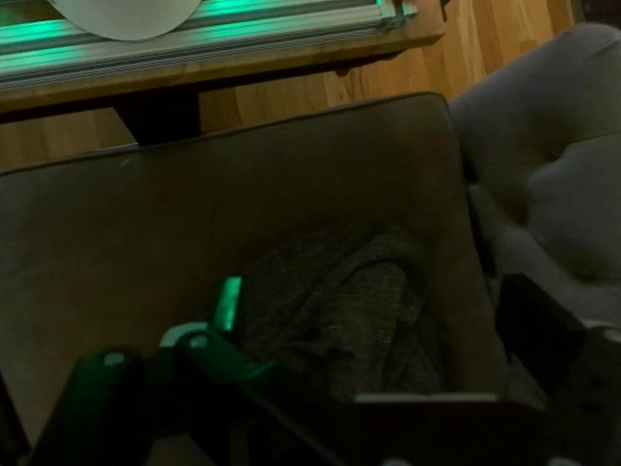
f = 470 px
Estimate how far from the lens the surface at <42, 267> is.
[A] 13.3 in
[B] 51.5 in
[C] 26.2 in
C

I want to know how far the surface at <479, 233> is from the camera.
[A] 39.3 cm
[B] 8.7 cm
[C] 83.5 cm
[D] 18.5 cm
C

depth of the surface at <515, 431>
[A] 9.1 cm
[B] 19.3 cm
A

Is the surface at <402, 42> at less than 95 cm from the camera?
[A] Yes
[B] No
A

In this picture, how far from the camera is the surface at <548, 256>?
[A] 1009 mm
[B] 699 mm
B

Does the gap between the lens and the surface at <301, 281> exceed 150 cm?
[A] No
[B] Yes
A

